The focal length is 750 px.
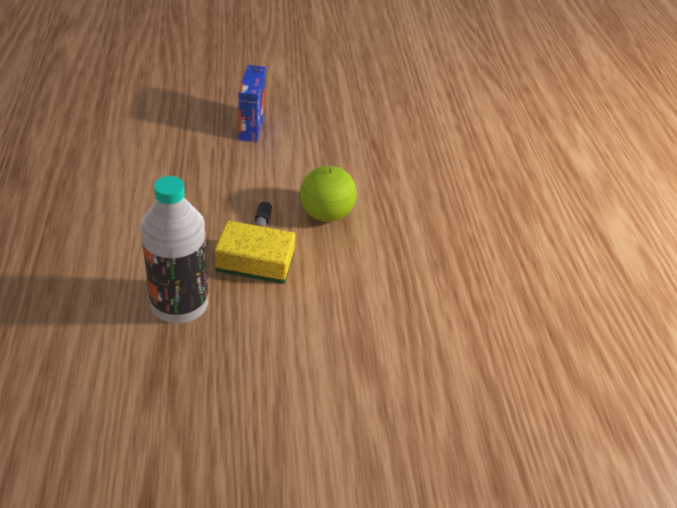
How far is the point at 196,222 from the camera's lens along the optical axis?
797 millimetres

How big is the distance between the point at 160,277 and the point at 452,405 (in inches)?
13.67

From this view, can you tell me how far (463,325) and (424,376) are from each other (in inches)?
3.79

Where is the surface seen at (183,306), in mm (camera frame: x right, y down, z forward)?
(-175, 60, 851)

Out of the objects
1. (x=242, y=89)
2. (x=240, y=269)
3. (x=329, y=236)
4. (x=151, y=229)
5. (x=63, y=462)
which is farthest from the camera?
(x=242, y=89)

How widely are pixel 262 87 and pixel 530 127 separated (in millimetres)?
442

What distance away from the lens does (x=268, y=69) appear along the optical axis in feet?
4.215

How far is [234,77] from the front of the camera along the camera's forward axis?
125.7cm

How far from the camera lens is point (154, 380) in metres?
0.809

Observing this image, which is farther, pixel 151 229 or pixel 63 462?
pixel 151 229

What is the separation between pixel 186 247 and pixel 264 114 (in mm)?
446

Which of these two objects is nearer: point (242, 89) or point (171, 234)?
point (171, 234)

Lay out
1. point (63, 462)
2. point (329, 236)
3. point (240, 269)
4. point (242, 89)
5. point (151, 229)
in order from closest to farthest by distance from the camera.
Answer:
1. point (63, 462)
2. point (151, 229)
3. point (240, 269)
4. point (329, 236)
5. point (242, 89)

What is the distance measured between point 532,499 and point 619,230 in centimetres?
46.3

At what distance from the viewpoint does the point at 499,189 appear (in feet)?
3.607

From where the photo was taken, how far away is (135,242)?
957 millimetres

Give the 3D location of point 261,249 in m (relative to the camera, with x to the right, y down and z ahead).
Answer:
(-0.094, -0.006, 0.914)

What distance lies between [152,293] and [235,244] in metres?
0.122

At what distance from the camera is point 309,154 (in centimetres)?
112.1

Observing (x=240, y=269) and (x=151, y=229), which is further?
(x=240, y=269)

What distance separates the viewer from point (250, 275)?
92.5cm

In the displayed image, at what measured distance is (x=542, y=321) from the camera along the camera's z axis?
92.0 cm

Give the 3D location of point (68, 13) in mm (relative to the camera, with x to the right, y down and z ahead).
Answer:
(-490, -435, 1361)
